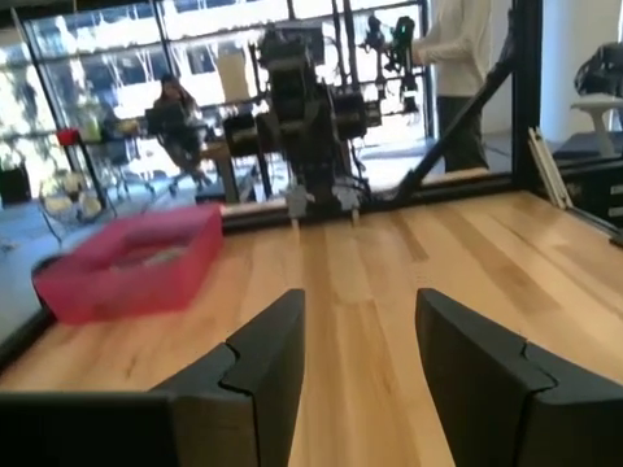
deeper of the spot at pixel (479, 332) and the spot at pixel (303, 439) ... the spot at pixel (303, 439)
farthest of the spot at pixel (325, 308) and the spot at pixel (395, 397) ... the spot at pixel (325, 308)
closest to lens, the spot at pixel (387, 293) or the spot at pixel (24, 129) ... the spot at pixel (387, 293)
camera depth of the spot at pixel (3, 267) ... 3481 mm
